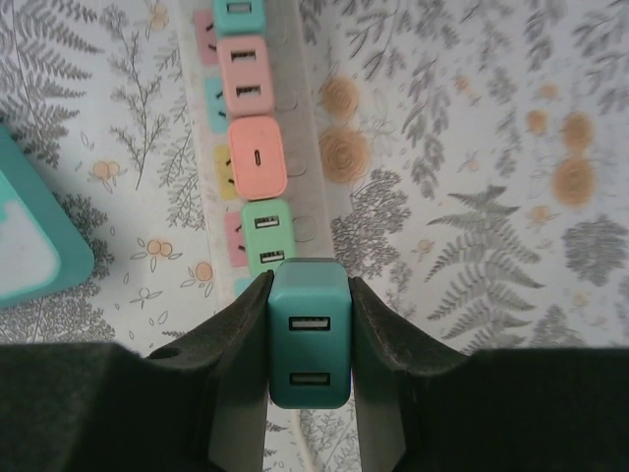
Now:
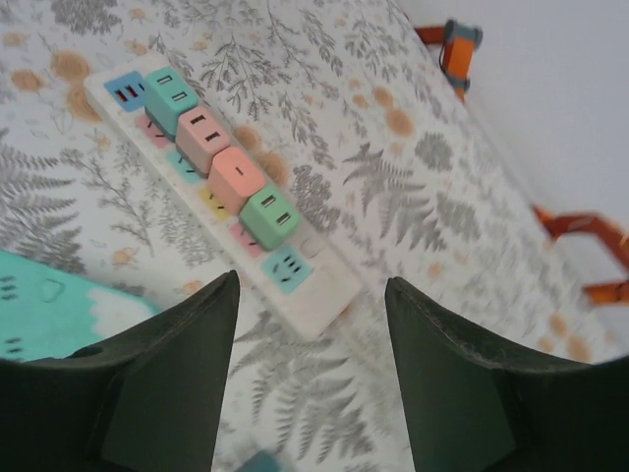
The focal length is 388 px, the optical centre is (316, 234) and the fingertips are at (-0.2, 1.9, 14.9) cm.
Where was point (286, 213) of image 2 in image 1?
[280, 252]
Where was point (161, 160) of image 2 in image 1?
[196, 82]
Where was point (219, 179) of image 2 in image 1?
[232, 152]
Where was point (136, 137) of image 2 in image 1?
[184, 35]
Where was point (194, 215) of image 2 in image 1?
[196, 171]
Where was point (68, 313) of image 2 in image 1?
out of view
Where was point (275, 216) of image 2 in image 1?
[261, 249]
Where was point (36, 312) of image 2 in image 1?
out of view
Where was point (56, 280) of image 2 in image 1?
out of view
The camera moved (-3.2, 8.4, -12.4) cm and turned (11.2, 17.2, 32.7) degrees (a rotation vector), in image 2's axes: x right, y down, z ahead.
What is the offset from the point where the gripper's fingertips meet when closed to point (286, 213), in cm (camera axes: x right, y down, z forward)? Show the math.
In image 1: (280, 252)
Lens distortion: small
With the camera's turn undone = (280, 252) rotated by (-11.2, -17.2, -32.7) degrees = (199, 384)
Parallax in y = 384 - 213 = 171 px
Pixels from centre = 384 - 234 = 150 px
Depth = (focal length * move down - pixels from centre * move ahead) / parallax = (388 * 8.4 - 150 * (-12.4)) / 171 = (3259.2 - (-1860)) / 171 = 5119.2 / 171 = 29.9 cm
Right of the camera = (x - centre x) * depth / focal length = (286 - 316) * 29.9 / 388 = -2.3 cm
Down from the camera = (y - centre y) * depth / focal length = (213 - 234) * 29.9 / 388 = -1.6 cm
From the fingertips = (right, down, depth) - fingertips = (-2.3, -1.6, 29.9) - (-0.2, 1.9, 14.9) = (-2.1, -3.5, 15.0) cm
Between the fingers? no
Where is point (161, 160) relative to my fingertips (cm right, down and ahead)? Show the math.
In image 1: (196, 82)
Lens distortion: small
With the camera's turn undone = (196, 82) rotated by (-11.2, -17.2, -32.7) degrees = (10, 276)
Parallax in x = 10 - 161 = -151 px
Pixels from centre = 10 - 316 = -306 px
Depth = (focal length * move right - pixels from centre * move ahead) / parallax = (388 * (-3.2) - (-306) * (-12.4)) / (-151) = (-1241.6 - 3794.4) / (-151) = -5036 / (-151) = 33.4 cm
Right of the camera = (x - centre x) * depth / focal length = (161 - 316) * 33.4 / 388 = -13.3 cm
Down from the camera = (y - centre y) * depth / focal length = (160 - 234) * 33.4 / 388 = -6.4 cm
From the fingertips = (right, down, depth) - fingertips = (-13.3, -6.4, 33.4) - (-0.2, 1.9, 14.9) = (-13.1, -8.3, 18.5) cm
Between the fingers? no
